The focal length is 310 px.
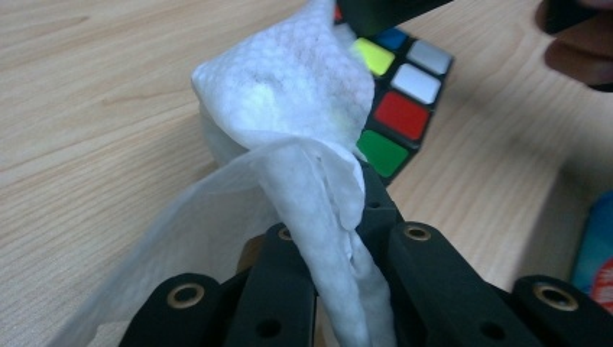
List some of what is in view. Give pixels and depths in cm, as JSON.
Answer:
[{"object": "white wipe", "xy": [289, 101], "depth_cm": 7.6}]

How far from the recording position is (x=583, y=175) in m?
0.190

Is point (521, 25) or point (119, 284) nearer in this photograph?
point (119, 284)

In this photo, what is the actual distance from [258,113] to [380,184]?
0.040 m

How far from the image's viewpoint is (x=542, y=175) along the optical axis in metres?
0.181

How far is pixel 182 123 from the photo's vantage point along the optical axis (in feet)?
0.467

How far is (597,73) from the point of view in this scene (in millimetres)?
143

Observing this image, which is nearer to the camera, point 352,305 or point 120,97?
point 352,305

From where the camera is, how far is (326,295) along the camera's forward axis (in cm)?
6.5

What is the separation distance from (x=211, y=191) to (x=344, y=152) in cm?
4.3

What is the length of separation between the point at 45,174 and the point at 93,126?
0.026 m

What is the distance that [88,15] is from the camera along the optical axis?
16.5 cm

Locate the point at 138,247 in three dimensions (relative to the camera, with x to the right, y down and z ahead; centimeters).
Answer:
(-5.1, 2.2, 9.4)

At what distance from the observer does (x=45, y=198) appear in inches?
4.40

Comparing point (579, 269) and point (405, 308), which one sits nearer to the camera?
point (405, 308)

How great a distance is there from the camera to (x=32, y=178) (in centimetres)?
11.4

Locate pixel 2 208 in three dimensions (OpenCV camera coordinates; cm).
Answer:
(-10.4, 1.2, 10.7)

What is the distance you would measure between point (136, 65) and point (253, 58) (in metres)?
0.110
